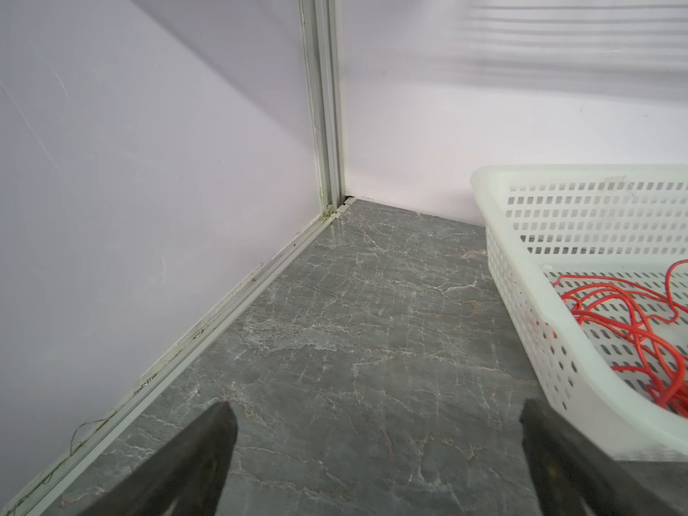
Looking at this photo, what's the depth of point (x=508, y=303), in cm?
25.8 cm.
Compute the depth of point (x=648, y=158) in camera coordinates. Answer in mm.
302 mm, roughly.
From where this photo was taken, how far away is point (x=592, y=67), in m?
It's about 0.291 m away.
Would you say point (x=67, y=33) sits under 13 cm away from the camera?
Nope.
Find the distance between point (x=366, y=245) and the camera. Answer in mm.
About 386 mm from the camera.
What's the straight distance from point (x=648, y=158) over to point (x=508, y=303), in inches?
About 10.0 in.
